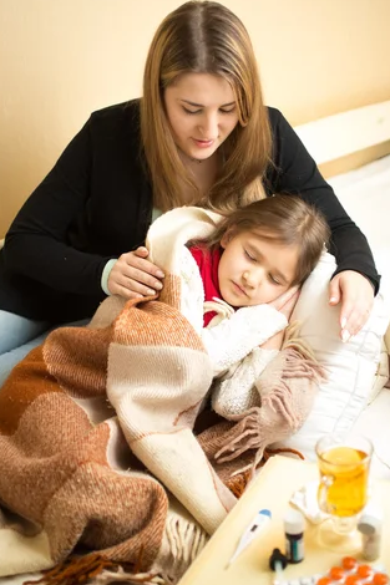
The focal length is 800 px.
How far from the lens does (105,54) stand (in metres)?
2.02

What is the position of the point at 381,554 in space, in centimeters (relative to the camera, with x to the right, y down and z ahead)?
(23, 32, 97)

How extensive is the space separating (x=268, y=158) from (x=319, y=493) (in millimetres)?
820

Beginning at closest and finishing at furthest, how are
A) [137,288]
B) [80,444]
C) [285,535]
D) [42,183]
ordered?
1. [285,535]
2. [80,444]
3. [137,288]
4. [42,183]

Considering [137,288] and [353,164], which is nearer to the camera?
[137,288]

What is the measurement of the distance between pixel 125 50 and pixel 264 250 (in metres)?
0.85

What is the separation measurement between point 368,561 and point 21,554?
509 millimetres

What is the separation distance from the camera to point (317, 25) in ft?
8.02

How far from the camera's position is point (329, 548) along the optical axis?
0.99 m

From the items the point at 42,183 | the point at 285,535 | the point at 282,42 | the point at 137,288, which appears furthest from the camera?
the point at 282,42

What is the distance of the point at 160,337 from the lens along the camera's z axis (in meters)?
1.28

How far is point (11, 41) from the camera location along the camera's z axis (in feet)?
6.08

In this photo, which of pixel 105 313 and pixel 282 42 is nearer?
pixel 105 313

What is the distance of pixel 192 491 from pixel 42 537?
0.76 ft

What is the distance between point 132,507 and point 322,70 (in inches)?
69.8

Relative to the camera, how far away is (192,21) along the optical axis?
147 cm

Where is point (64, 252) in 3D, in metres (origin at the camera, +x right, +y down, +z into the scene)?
(-0.26, -0.08, 1.58)

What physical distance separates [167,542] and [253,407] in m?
0.29

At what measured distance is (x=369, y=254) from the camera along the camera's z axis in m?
1.57

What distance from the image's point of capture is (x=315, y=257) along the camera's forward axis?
1.54 m

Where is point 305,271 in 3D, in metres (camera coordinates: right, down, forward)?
(0.21, -0.04, 1.52)

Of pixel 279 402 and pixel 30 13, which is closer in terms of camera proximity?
pixel 279 402

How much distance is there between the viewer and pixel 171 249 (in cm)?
145
